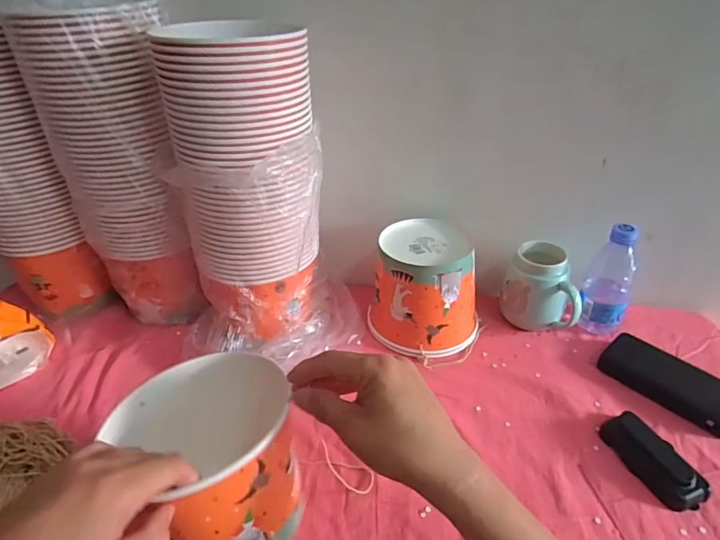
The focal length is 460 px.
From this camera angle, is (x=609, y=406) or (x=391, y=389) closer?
(x=391, y=389)

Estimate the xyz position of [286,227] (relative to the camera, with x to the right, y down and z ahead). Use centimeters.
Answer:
(-8.7, -5.0, 54.6)

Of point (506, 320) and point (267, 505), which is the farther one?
point (506, 320)

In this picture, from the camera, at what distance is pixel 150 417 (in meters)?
0.449

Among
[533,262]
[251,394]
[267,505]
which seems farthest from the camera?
[533,262]

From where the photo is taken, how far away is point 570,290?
24.73 inches

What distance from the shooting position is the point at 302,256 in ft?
1.894

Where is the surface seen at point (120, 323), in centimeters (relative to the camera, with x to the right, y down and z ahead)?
(-38.3, 8.6, 73.9)

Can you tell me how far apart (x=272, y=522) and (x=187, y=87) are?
1.461 ft

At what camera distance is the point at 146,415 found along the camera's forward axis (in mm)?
446

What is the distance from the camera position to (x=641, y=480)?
49.3cm

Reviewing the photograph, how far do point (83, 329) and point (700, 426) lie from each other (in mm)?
850

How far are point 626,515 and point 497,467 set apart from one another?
0.128 metres

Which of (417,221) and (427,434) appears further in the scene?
(417,221)

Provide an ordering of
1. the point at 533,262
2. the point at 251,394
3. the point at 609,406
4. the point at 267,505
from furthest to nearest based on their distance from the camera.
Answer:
the point at 533,262, the point at 609,406, the point at 251,394, the point at 267,505

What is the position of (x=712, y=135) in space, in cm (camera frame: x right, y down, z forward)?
(50.3, -19.2, 66.1)

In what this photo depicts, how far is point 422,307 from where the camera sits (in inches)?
24.18

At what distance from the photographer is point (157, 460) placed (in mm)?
306

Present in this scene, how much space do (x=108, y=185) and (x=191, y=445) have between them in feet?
1.117

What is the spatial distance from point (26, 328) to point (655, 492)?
0.804m

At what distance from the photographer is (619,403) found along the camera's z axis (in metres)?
0.572

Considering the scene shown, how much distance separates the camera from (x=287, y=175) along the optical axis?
0.513 metres

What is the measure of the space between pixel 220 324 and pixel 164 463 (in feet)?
1.059
